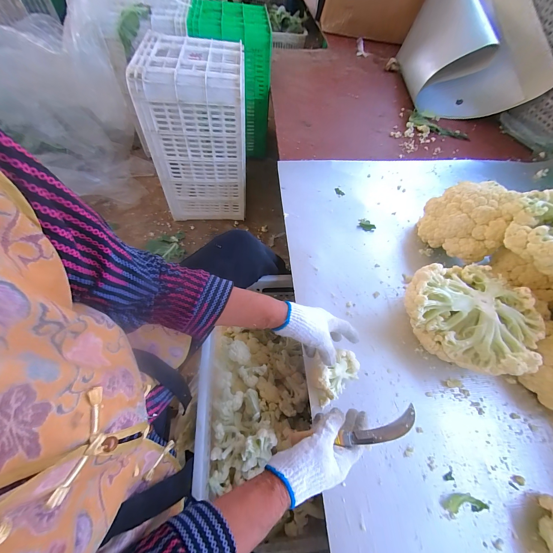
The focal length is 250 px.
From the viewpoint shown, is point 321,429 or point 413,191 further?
point 413,191

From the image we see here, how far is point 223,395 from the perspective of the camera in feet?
1.722

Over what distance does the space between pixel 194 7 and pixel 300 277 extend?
3.609ft

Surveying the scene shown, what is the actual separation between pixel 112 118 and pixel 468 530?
1586 millimetres

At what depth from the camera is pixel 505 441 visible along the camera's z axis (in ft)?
1.404

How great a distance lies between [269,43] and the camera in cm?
92.1

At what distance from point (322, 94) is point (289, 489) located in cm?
121.3

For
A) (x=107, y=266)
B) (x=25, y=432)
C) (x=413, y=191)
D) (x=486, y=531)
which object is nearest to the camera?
(x=25, y=432)

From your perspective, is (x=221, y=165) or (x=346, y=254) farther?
(x=221, y=165)

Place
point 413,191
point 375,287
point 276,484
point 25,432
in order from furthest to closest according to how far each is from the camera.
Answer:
point 413,191 > point 375,287 > point 276,484 > point 25,432

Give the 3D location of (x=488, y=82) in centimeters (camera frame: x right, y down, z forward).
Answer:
(85.0, -77.6, 100.9)

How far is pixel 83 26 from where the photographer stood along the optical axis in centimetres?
79.0

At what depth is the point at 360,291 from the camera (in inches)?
22.20

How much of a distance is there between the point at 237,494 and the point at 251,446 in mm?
166

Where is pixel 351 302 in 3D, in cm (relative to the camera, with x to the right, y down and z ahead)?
(16.2, 5.7, 54.8)

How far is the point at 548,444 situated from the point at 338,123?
1.003 meters

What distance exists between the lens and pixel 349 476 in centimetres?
39.6

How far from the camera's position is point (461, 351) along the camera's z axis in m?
0.423

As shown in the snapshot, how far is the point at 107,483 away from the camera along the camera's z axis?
20.8 centimetres

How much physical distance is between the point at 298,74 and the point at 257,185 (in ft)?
1.638

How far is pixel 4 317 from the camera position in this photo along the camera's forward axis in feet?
0.475

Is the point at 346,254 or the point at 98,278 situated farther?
the point at 346,254

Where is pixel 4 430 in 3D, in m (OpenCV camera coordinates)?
(-0.148, 0.084, 0.137)
